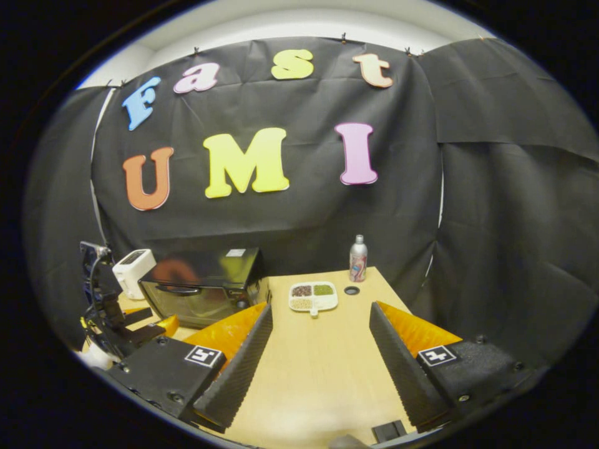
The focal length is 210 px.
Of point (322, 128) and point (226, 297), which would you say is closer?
point (226, 297)

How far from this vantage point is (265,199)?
0.759m

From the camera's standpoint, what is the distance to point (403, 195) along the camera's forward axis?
0.753 m

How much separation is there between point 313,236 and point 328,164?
325 mm

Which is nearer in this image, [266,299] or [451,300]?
[266,299]

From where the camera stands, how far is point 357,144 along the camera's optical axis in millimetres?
702

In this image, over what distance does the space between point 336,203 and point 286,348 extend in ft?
1.968

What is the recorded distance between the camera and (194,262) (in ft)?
1.737

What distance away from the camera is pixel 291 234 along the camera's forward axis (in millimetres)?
793

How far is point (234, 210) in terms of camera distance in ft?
2.516

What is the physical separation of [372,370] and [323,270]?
1.836 feet

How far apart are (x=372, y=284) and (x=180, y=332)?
66.6 centimetres

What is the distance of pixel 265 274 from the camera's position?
620mm

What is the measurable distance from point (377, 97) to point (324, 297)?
0.931m

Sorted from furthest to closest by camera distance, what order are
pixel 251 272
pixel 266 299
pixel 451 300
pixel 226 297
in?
pixel 451 300 > pixel 266 299 > pixel 251 272 > pixel 226 297

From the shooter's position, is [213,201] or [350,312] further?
[213,201]

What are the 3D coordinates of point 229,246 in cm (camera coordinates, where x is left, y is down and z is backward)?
(29.6, 10.1, -80.1)

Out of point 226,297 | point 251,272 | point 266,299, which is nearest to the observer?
point 226,297

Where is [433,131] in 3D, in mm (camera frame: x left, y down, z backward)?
(-603, -497, -660)

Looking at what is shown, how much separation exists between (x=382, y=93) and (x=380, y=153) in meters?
0.350

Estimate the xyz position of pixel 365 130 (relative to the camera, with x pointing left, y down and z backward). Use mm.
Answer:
(-257, -433, -685)

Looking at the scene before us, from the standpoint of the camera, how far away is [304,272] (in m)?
0.840

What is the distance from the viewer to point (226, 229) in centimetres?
78.4
